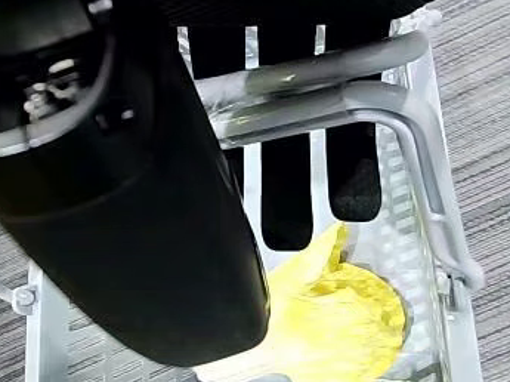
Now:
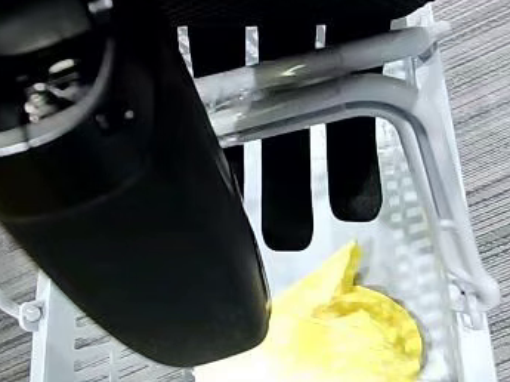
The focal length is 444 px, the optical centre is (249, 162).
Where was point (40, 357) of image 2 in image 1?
[35, 341]
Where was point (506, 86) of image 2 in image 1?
[493, 63]
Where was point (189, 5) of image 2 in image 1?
on the gripper
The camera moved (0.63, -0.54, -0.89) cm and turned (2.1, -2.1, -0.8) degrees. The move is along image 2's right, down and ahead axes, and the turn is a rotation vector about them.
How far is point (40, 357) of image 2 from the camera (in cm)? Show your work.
Match in image 1: (35, 341)
Lens distortion: small
Corrected for the turn = (35, 341) rotated by (-2.1, 2.1, 0.8) degrees = (49, 354)
Shift in x = 49 - 40 = 9 px, too small to triangulate
Estimated depth ~ 28.9 cm
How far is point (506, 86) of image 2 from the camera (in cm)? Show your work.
Match in image 1: (493, 63)
Lens distortion: small
Corrected for the turn = (493, 63) rotated by (-2.1, 2.1, 0.8) degrees = (514, 82)
Shift in x = 514 - 506 = 8 px, too small to triangulate
Estimated depth ~ 65.7 cm
